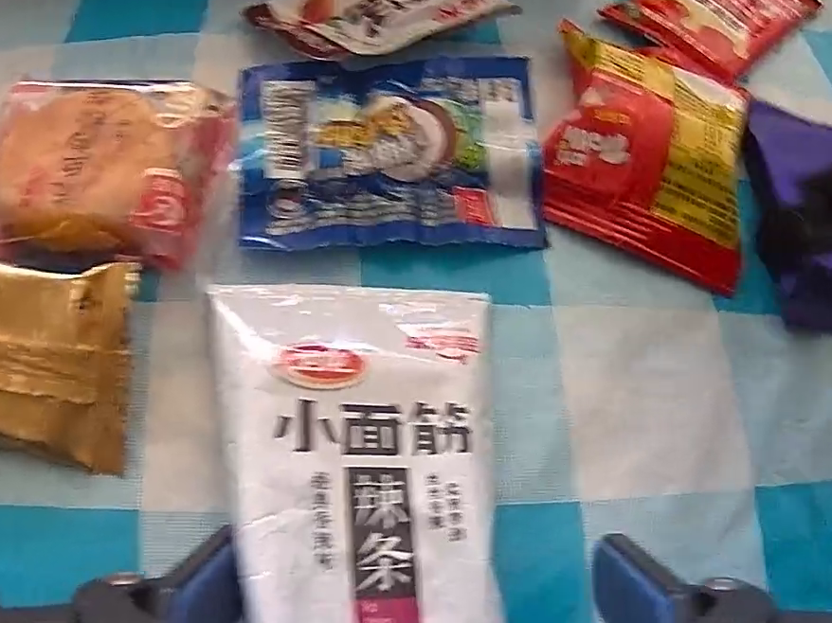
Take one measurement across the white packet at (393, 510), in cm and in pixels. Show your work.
True size: about 5.7 cm
Opposite edges: (235, 522), (492, 503)
Apparent size = sqrt((492 - 235)^2 + (522 - 503)^2) = 258 px
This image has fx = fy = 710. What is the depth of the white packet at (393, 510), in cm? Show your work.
Depth = focal length * true size / apparent size = 710 * 5.7 / 258 = 15.7 cm
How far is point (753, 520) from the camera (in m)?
0.182
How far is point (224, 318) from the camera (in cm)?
16.5
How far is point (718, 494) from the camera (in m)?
0.183
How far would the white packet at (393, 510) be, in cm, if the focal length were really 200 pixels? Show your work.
Depth = focal length * true size / apparent size = 200 * 5.7 / 258 = 4.4 cm
